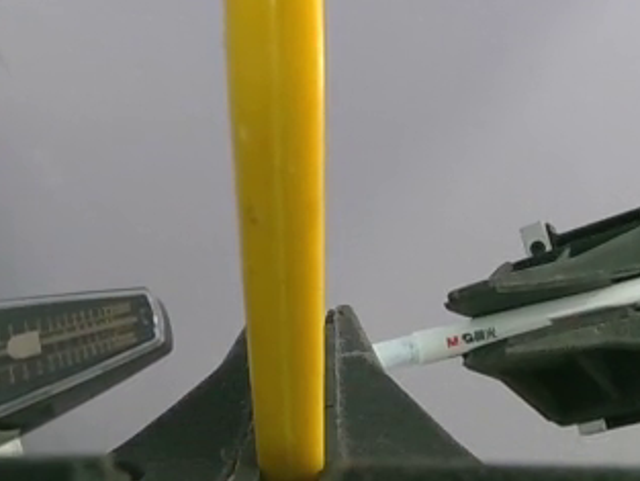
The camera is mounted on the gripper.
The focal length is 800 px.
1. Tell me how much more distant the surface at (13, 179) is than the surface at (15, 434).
about 21.9 cm
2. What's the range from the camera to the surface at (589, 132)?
about 74.4 cm
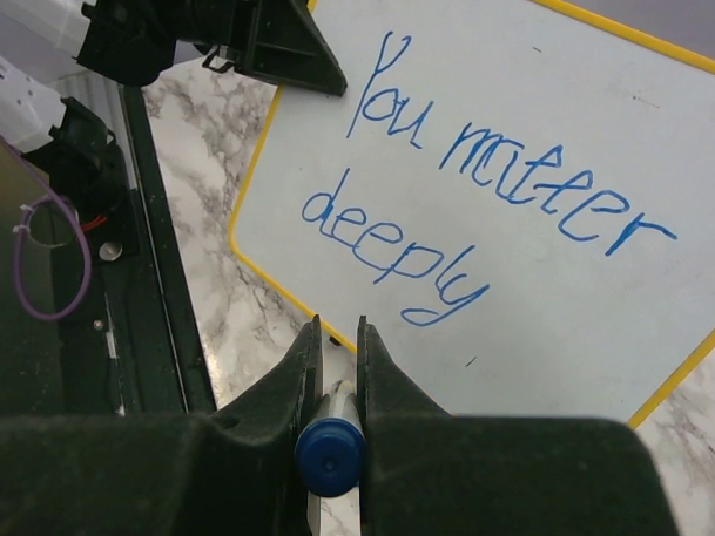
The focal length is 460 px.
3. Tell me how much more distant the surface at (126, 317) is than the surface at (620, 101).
about 30.0 cm
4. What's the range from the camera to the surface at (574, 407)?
about 29.2 cm
